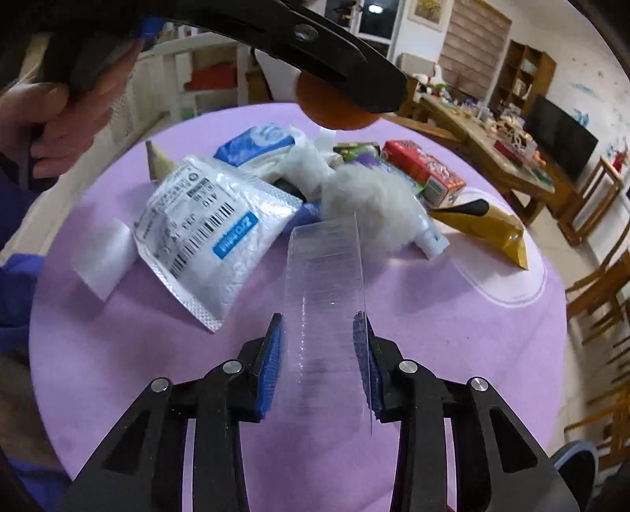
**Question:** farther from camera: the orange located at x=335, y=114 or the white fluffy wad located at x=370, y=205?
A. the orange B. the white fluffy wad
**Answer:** B. the white fluffy wad

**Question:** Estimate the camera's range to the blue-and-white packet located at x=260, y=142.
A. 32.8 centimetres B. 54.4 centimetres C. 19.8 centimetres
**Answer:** C. 19.8 centimetres

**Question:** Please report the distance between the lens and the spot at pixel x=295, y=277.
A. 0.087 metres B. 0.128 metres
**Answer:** B. 0.128 metres

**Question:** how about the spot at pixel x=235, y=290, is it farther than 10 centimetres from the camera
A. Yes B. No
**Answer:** A. Yes

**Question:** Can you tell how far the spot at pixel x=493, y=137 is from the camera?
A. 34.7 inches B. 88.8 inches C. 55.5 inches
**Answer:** C. 55.5 inches

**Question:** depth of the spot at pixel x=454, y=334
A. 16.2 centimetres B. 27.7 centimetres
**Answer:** A. 16.2 centimetres

